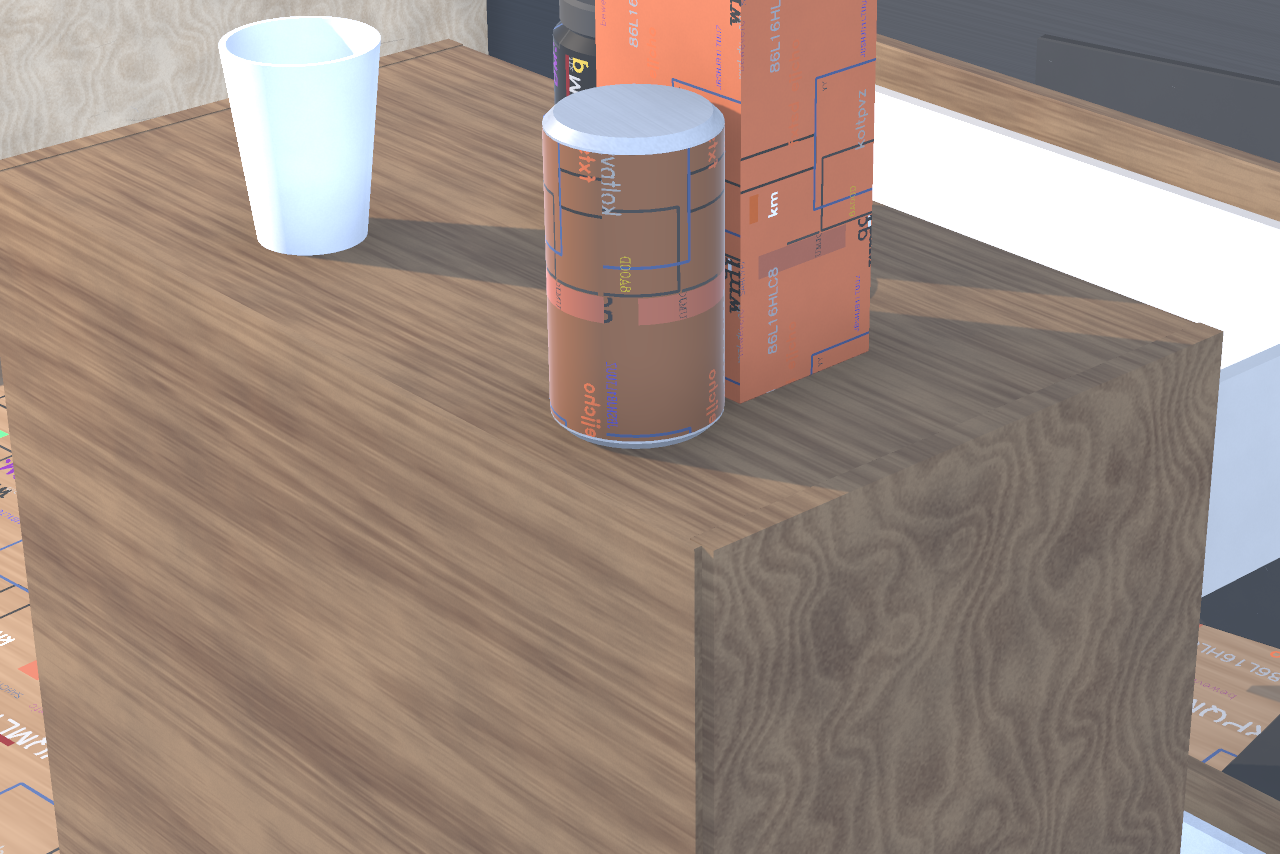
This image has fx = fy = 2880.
Measure the straight-line distance from the point at (565, 660) to the cup at (305, 127). Measure in m. Format: JSON

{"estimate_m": 0.27}

I need to know: is the cup at (305, 127) over 0.68 metres from the camera? Format: JSON

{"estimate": true}

Estimate the camera's range to the can at (635, 264). Measure in m. Format: JSON

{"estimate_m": 1.03}

Estimate the distance from the camera to the point at (1219, 447). Measure in m. Format: JSON

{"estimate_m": 1.22}

Could you check if the point at (1138, 526) is closer to the camera than 0.69 metres? Format: JSON

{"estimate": false}

how far the can at (635, 264) from the point at (342, 158)
Measure in m. Format: JSON

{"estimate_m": 0.24}

